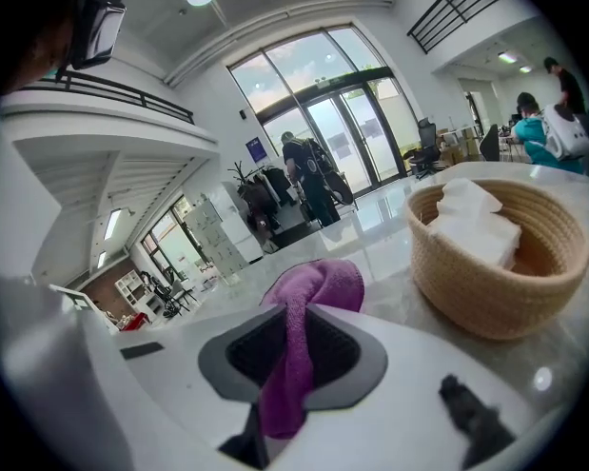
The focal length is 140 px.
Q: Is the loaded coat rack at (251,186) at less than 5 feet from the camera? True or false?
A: False.
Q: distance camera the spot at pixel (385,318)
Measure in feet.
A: 0.5 feet.
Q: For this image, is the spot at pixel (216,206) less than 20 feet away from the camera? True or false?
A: True.
